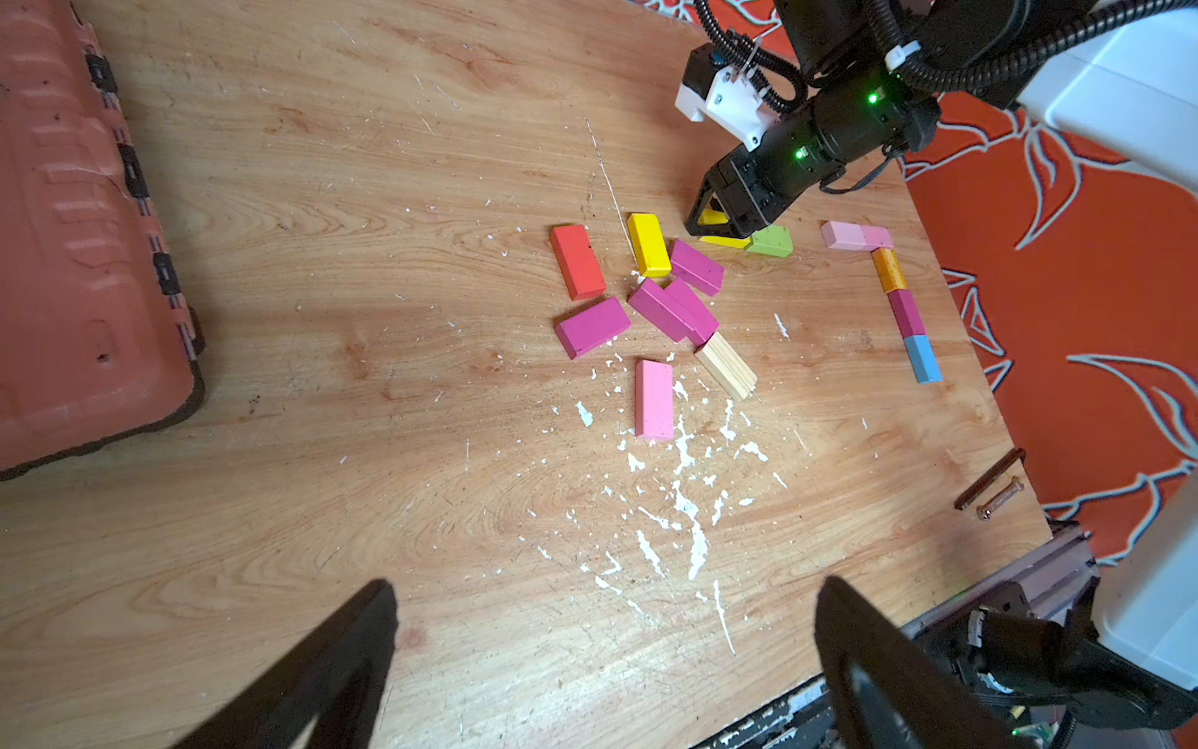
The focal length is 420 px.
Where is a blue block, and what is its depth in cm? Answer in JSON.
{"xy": [917, 344], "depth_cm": 52.4}
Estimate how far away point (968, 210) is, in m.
0.654
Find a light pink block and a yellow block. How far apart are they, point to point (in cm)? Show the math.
Light pink block: at (655, 376), depth ≈ 35.4 cm
Yellow block: at (655, 266), depth ≈ 39.0 cm
Gap across the image ≈ 9.4 cm
Depth gap = 39.0 - 35.4 = 3.6 cm
Total distance = √(gap across the image² + depth gap²) = √(9.4² + 3.6²) = 10.1 cm
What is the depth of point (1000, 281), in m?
0.627
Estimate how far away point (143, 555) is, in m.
0.213
